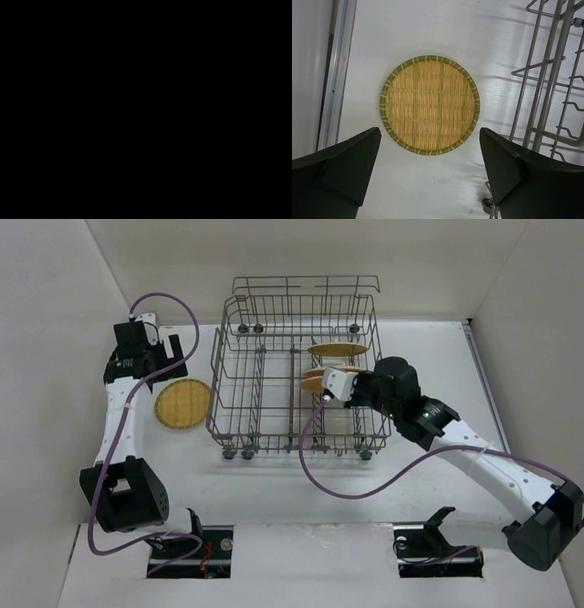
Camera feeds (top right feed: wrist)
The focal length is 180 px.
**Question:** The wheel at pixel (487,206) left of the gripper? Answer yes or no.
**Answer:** no

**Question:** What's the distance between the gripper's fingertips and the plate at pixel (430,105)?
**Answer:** roughly 182 mm

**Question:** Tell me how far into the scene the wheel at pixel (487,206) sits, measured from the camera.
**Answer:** roughly 334 mm

